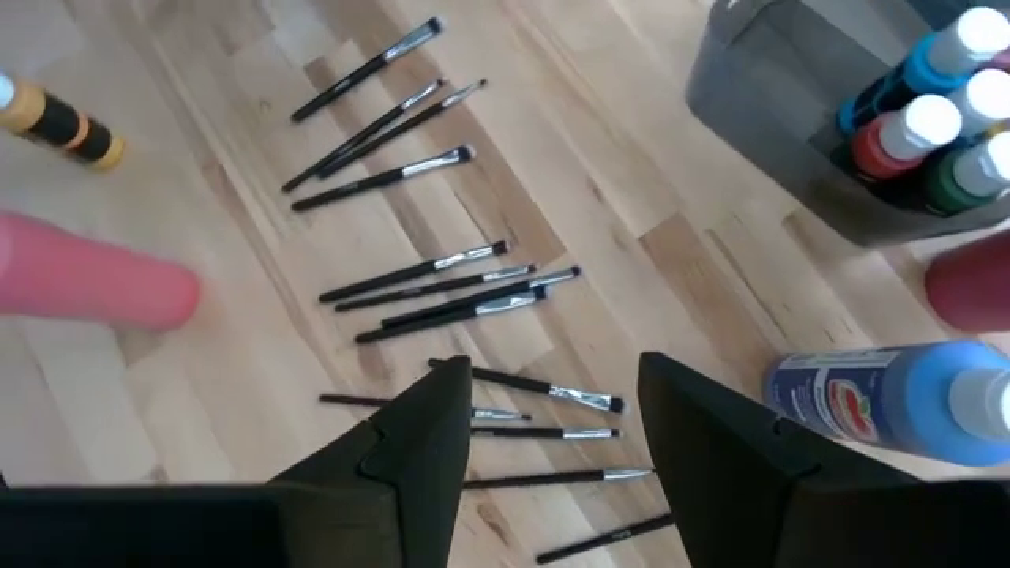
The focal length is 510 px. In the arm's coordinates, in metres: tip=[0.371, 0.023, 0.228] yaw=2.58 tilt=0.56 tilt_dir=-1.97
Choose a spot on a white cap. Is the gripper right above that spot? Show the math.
White cap: at (920, 128)
Spot straight below the gripper: (568, 381)
Gap right in the image ≈ 0.180 m
Gap up in the image ≈ 0.124 m
Image right, in the arm's axes = (cos(yaw), sin(yaw)) = (cos(2.58), sin(2.58)) = (-0.846, 0.533)
Image up, in the arm's axes = (-sin(yaw), cos(yaw)) = (-0.533, -0.846)
Move = gap right × image right + gap up × image up = 0.180 × (-0.846, 0.533) + 0.124 × (-0.533, -0.846) = (-0.218, -0.009) m
New position = tip + move = (0.371, 0.023) + (-0.218, -0.009) = (0.153, 0.014) m
Length of the move = √((-0.218)² + (-0.009)²) = 0.218 m
Lined up (within 0.02 m)? 0.218 ≥ 0.02, so no
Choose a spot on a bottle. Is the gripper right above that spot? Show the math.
Bottle: at (40, 117)
Spot straight below the gripper: (568, 381)
Gap right in the image ≈ -0.328 m
Gap up in the image ≈ 0.163 m
Image right, in the arm's axes = (cos(yaw), sin(yaw)) = (cos(2.58), sin(2.58)) = (-0.846, 0.533)
Image up, in the arm's axes = (-sin(yaw), cos(yaw)) = (-0.533, -0.846)
Move = gap right × image right + gap up × image up = -0.328 × (-0.846, 0.533) + 0.163 × (-0.533, -0.846) = (0.191, -0.313) m
New position = tip + move = (0.371, 0.023) + (0.191, -0.313) = (0.562, -0.290) m
Length of the move = √(0.191² + (-0.313)²) = 0.367 m
Lined up (within 0.02 m)? 0.367 ≥ 0.02, so no
